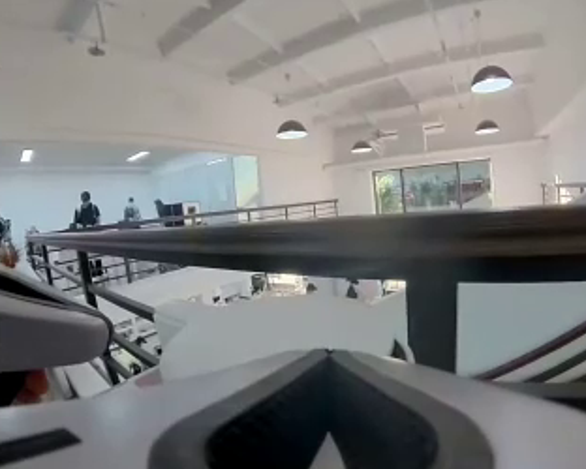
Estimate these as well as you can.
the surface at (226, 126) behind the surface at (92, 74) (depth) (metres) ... 1.82
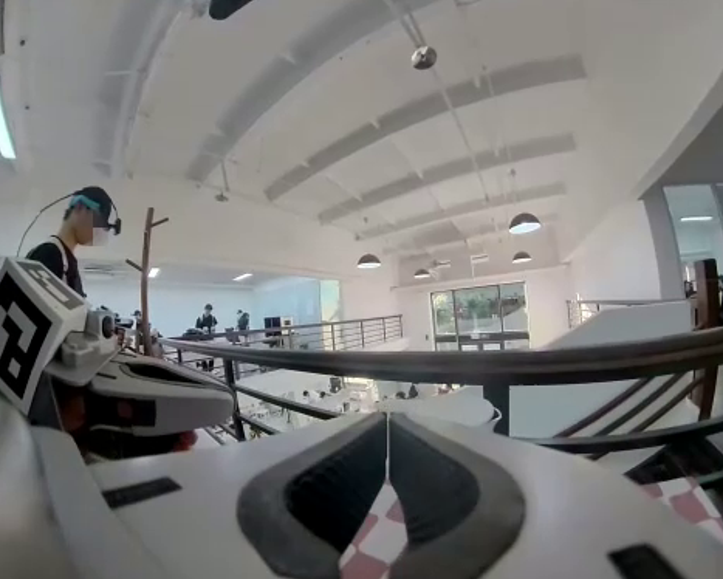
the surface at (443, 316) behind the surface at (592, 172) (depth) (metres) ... 4.25
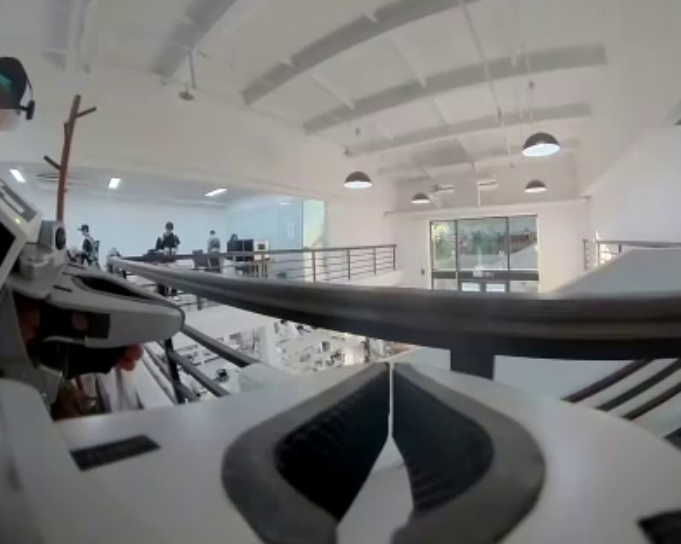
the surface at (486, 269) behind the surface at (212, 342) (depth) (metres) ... 4.83
